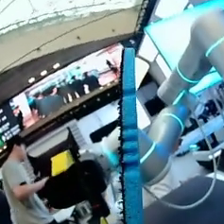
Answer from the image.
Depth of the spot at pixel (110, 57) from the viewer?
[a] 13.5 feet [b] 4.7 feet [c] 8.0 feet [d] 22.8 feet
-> [d] 22.8 feet
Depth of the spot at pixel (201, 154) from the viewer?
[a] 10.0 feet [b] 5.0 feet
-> [a] 10.0 feet
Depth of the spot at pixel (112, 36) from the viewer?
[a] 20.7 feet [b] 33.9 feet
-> [a] 20.7 feet
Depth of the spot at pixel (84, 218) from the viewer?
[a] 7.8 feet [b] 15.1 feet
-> [a] 7.8 feet
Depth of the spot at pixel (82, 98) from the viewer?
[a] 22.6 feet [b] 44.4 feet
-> [a] 22.6 feet
